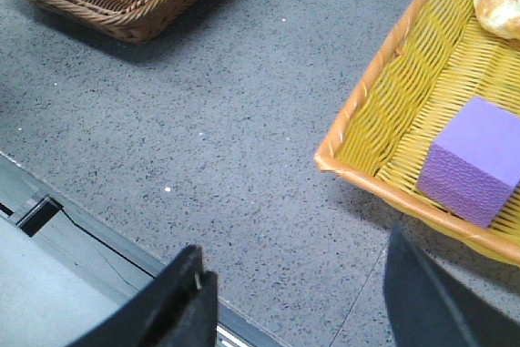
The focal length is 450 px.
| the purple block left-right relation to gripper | right |
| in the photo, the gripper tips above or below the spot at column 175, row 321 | above |
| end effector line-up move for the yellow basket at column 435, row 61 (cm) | 13 right, 0 up |
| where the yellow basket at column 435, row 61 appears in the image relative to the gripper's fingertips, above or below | above |
